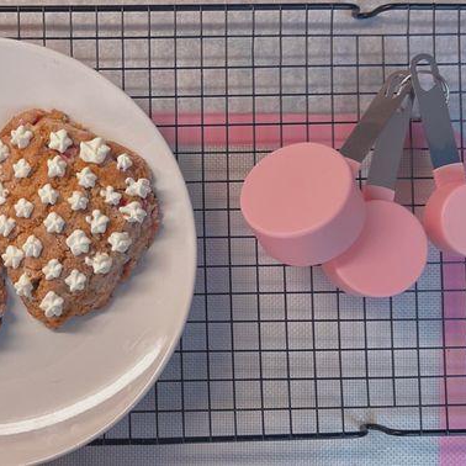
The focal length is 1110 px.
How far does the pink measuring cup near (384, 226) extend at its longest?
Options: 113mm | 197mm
113mm
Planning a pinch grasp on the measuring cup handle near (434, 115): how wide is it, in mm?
15mm
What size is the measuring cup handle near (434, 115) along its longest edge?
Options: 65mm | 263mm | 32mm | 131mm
65mm
